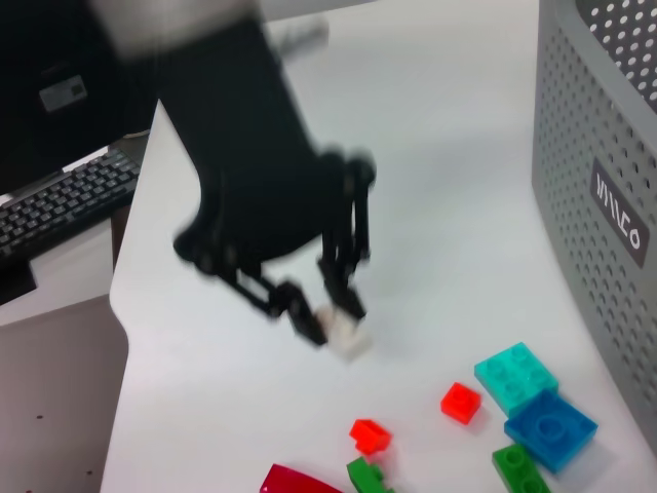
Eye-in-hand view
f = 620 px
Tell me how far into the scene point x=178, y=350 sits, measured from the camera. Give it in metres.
0.395 m

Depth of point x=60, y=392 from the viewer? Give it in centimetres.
81.4 cm

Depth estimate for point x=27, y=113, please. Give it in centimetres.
72.4 cm

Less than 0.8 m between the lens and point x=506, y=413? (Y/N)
Y

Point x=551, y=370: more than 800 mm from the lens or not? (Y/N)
N

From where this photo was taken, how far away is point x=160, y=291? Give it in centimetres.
43.8 cm

